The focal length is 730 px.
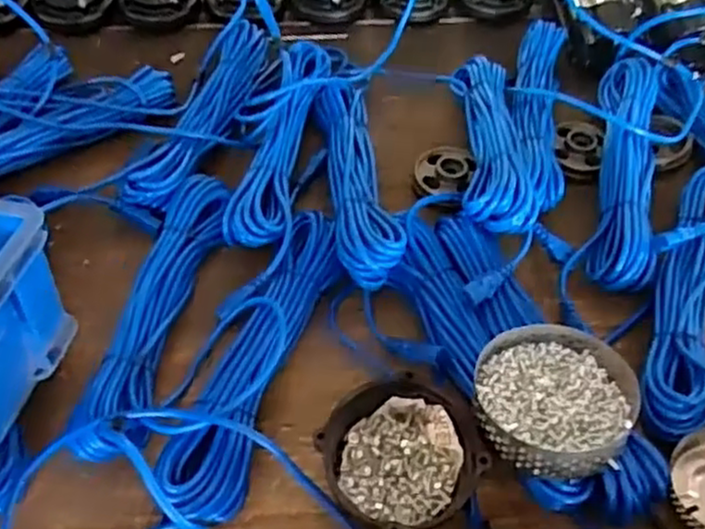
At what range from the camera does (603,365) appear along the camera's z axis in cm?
65.4

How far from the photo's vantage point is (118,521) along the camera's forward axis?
2.074 feet

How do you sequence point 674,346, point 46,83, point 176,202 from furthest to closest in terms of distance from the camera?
point 46,83, point 176,202, point 674,346

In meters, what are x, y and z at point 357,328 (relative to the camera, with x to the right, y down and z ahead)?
(0.005, 0.067, 0.754)

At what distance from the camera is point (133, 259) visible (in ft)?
2.826

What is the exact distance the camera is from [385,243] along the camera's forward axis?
73.4 centimetres

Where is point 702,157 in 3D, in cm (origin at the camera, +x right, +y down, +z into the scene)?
(43.6, -13.3, 90.3)

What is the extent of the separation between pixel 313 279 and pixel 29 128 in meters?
0.428

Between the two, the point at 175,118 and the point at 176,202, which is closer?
the point at 176,202

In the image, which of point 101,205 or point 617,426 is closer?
point 617,426

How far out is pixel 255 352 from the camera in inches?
27.38

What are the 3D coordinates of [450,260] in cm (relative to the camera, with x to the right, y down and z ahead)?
(10.5, -0.4, 78.3)

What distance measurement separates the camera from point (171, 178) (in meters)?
0.858

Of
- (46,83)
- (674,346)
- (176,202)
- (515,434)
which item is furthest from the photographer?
(46,83)

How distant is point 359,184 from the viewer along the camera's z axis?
2.696ft

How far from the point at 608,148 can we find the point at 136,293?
58.0 cm

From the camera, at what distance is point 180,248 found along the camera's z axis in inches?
30.87

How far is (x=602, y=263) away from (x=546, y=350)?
181mm

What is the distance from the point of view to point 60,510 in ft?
2.072

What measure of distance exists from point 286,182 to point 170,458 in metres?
0.353

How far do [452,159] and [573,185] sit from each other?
0.162m

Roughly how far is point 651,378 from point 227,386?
1.314 feet

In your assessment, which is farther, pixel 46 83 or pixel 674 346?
pixel 46 83
